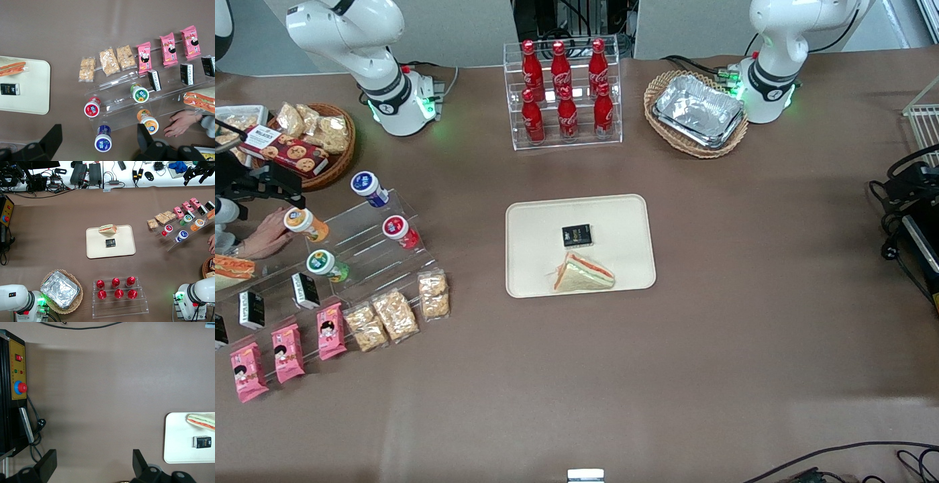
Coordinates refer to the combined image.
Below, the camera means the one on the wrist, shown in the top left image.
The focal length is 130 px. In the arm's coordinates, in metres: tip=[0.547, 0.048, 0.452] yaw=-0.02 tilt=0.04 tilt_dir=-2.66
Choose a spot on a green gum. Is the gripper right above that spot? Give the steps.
Green gum: pixel (140, 94)
Spot straight below the gripper: (111, 77)
Error right in the image ≈ 0.106 m
Error up in the image ≈ -0.040 m
Image right, in the arm's axes = (cos(yaw), sin(yaw)) = (cos(-0.02), sin(-0.02)) = (1.000, -0.020)
Image up, in the arm's axes = (-sin(yaw), cos(yaw)) = (0.020, 1.000)
Move = error right × image right + error up × image up = 0.106 × (1.000, -0.020) + (-0.040) × (0.020, 1.000) = (0.105, -0.042) m
New position = tip + move = (0.547, 0.048) + (0.105, -0.042) = (0.652, 0.006) m
Distance to move = √(0.105² + (-0.042)²) = 0.113 m
Lined up (within 0.02 m)? 0.113 ≥ 0.02, so no
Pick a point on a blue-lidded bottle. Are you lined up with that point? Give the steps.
Blue-lidded bottle: pixel (103, 141)
Spot straight below the gripper: (111, 77)
Error right in the image ≈ -0.022 m
Error up in the image ≈ -0.177 m
Image right, in the arm's axes = (cos(yaw), sin(yaw)) = (cos(-0.02), sin(-0.02)) = (1.000, -0.020)
Image up, in the arm's axes = (-sin(yaw), cos(yaw)) = (0.020, 1.000)
Move = error right × image right + error up × image up = -0.022 × (1.000, -0.020) + (-0.177) × (0.020, 1.000) = (-0.026, -0.177) m
New position = tip + move = (0.547, 0.048) + (-0.026, -0.177) = (0.521, -0.129) m
Distance to move = √((-0.026)² + (-0.177)²) = 0.179 m
Lined up (within 0.02 m)? 0.179 ≥ 0.02, so no
